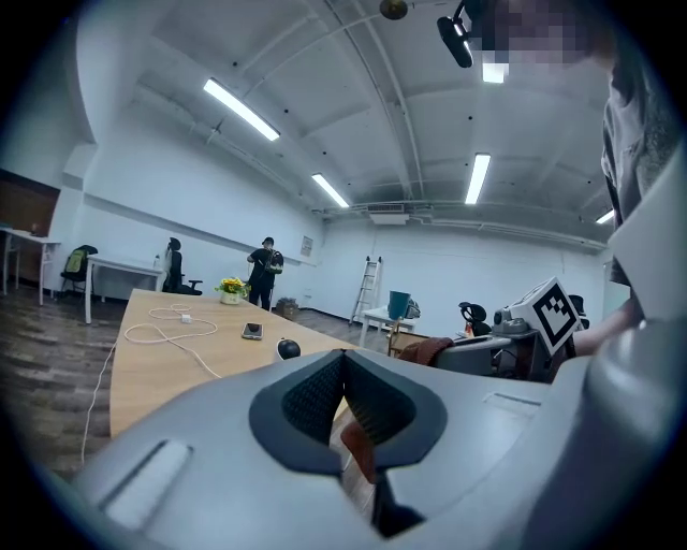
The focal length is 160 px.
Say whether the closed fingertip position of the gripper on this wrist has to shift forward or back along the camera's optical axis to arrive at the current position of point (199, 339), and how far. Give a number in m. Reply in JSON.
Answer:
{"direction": "forward", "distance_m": 0.299}

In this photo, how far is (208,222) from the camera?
2375 mm

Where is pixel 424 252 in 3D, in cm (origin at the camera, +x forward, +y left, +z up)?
(374.2, -203.0, 46.0)

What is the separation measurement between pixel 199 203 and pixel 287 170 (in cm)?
193.9

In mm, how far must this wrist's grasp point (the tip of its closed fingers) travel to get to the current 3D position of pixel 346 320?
4417

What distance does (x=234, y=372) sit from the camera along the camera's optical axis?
12.91 inches

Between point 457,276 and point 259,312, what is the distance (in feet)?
12.988

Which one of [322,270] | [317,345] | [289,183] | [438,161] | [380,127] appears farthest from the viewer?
[322,270]

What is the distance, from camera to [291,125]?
203.3 centimetres

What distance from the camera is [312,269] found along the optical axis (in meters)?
4.950

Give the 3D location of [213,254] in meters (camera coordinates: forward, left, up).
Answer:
(2.595, 2.442, 0.332)

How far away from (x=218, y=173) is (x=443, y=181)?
450.1 centimetres

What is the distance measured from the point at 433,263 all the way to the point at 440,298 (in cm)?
83.5

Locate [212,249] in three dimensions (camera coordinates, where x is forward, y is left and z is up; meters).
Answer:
(2.567, 2.448, 0.411)

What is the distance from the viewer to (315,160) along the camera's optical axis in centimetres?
270.1

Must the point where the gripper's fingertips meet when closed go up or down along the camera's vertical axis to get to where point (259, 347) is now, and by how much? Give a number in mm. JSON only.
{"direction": "down", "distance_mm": 213}

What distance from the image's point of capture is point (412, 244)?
3.917m

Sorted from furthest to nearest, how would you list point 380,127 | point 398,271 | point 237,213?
point 398,271
point 237,213
point 380,127

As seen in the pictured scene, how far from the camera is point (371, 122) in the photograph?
195.5 centimetres

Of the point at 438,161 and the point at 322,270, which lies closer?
the point at 438,161

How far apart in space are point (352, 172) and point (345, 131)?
103.2 cm

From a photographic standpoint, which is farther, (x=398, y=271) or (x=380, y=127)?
(x=398, y=271)

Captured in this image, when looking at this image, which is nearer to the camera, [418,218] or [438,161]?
[438,161]

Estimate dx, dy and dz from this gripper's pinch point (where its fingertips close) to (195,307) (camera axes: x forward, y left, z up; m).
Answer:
(0.573, 0.788, -0.140)

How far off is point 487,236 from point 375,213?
2.818 metres

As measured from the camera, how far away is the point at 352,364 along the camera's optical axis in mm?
98

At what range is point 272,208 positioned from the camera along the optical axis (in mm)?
3478
